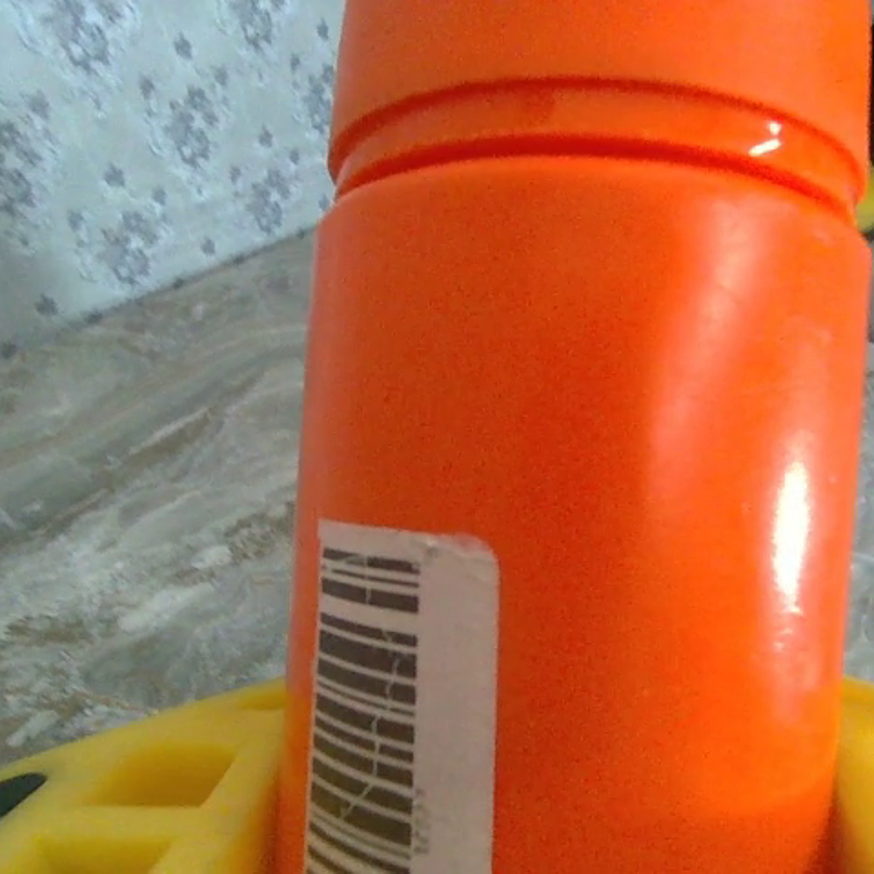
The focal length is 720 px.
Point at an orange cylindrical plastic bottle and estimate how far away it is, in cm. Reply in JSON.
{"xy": [589, 337], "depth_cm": 5.2}
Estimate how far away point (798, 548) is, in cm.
5.9
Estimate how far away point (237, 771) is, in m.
0.07
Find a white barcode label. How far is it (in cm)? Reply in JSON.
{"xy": [406, 654], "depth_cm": 5.5}
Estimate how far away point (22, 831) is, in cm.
5.6
